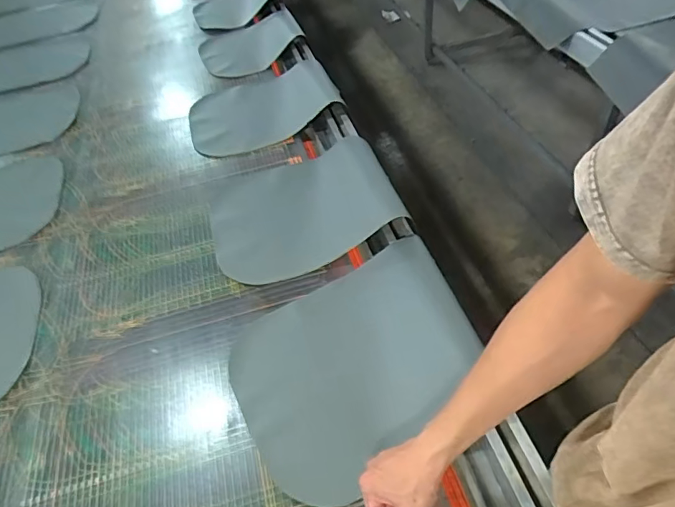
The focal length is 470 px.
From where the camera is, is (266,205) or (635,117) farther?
(266,205)

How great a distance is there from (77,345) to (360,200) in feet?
2.02

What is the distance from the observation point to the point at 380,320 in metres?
0.74

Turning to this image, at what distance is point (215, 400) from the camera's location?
0.70 m

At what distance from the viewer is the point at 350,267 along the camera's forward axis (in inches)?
33.87

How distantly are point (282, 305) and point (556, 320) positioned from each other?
497 millimetres

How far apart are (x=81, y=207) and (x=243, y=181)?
377mm

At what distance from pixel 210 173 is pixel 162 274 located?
1.038 feet

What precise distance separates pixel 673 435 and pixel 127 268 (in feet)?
2.94

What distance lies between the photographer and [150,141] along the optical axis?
1.27 meters

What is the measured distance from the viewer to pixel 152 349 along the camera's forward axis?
78.6cm

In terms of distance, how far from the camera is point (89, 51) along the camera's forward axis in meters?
1.93

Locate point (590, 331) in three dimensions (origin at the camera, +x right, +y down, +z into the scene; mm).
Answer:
(223, 69, 417)

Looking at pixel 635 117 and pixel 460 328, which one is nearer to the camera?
pixel 635 117

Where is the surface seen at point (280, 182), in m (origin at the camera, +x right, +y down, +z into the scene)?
(-0.127, -0.158, 1.056)

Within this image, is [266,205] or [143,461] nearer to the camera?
[143,461]

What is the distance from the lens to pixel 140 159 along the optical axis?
3.967ft

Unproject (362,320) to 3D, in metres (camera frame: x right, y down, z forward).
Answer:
(0.040, 0.106, 0.742)

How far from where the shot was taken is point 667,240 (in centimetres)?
29.8

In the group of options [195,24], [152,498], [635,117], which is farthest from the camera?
[195,24]

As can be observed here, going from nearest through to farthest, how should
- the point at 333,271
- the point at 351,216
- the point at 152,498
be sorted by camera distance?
1. the point at 152,498
2. the point at 333,271
3. the point at 351,216

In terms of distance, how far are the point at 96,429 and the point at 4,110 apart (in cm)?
132.3

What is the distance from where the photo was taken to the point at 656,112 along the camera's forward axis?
31.4cm
